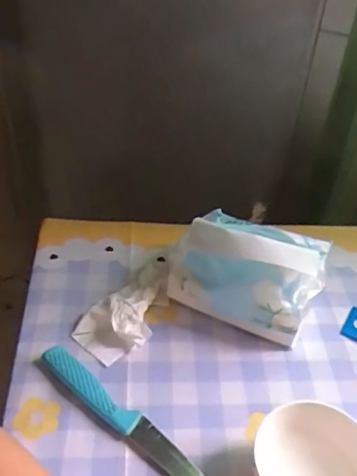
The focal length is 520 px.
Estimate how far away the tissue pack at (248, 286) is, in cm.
50.2
